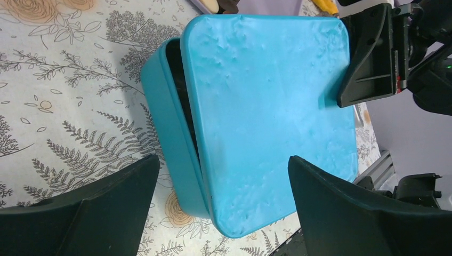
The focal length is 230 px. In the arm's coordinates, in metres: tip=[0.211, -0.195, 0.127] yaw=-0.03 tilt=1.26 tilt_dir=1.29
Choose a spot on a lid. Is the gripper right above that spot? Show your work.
Lid: pixel (266, 62)
Going straight down, the gripper lands at: (154, 174)
Gap right in the picture ≈ 0.044 m
Gap up in the picture ≈ 0.089 m
Picture right, in the arm's axes = (cos(yaw), sin(yaw)) = (cos(-0.03), sin(-0.03)) = (1.000, -0.030)
Picture up, in the arm's axes = (-sin(yaw), cos(yaw)) = (0.030, 1.000)
Move = gap right · picture right + gap up · picture up = 0.044 · (1.000, -0.030) + 0.089 · (0.030, 1.000) = (0.047, 0.088) m
New position = tip + move = (0.211, -0.195) + (0.047, 0.088) = (0.258, -0.107) m
Length of the move = √(0.047² + 0.088²) = 0.100 m
Lined up (within 0.02 m)? 0.100 ≥ 0.02, so no
